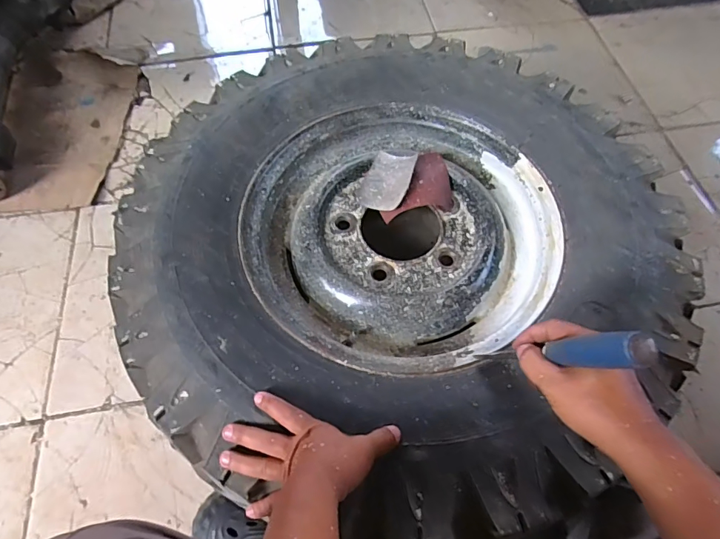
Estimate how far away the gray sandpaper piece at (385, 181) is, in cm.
66.9
